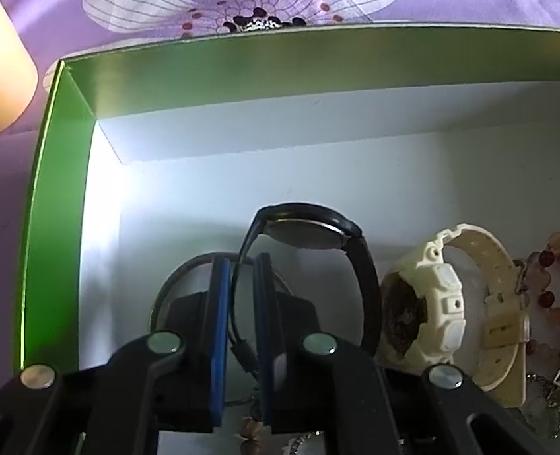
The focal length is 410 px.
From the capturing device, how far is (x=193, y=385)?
0.076m

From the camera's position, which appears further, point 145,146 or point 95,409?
point 145,146

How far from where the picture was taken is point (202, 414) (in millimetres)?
72

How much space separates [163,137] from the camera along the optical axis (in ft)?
0.530

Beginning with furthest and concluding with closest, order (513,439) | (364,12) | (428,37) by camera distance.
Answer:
(364,12) → (428,37) → (513,439)

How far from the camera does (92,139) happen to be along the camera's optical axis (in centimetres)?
13.9

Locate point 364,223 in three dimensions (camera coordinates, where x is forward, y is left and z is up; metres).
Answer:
(0.173, -0.036, 0.001)

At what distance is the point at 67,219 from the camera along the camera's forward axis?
11.5 cm

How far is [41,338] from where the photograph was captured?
9.1 cm

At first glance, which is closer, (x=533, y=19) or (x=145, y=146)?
(x=145, y=146)

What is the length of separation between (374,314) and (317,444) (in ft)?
0.182

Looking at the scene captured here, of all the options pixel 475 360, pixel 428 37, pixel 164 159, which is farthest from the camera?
pixel 164 159

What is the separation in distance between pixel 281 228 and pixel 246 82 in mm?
54

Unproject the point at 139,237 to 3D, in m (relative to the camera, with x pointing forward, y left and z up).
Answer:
(0.166, 0.059, -0.005)

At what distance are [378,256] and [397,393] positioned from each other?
94 millimetres

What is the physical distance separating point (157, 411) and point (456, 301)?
0.096 metres

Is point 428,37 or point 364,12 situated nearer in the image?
point 428,37

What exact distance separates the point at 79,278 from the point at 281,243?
0.082 m

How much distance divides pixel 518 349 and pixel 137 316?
153 millimetres

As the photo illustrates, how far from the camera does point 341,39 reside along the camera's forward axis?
0.409 feet

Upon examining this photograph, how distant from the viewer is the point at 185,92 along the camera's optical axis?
138 mm

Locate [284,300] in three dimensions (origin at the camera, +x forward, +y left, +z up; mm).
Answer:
(101, -1, -18)

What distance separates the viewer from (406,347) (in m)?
0.132
